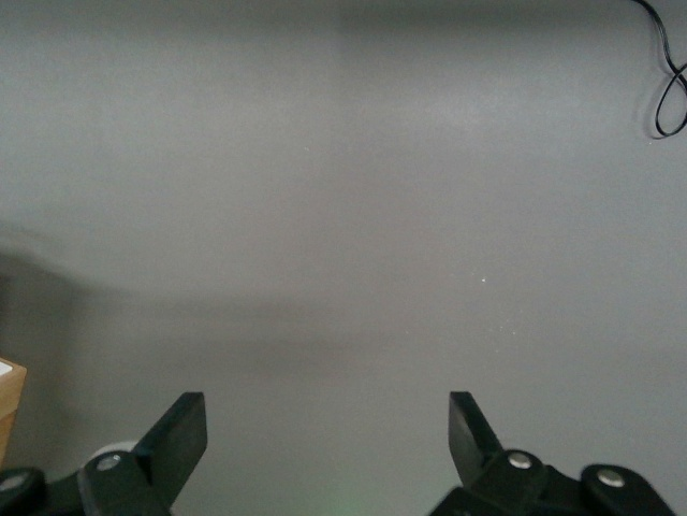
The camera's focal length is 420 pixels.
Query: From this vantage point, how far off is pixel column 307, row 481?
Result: 63.9 cm, roughly.
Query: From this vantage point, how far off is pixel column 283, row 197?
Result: 55.6 cm, roughly.
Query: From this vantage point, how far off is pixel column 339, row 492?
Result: 63.9 cm, roughly.
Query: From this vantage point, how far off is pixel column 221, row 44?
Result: 52.5 cm, roughly.
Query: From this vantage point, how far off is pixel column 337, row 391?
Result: 60.6 cm, roughly.
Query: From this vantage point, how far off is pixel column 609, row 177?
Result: 51.8 cm, roughly.
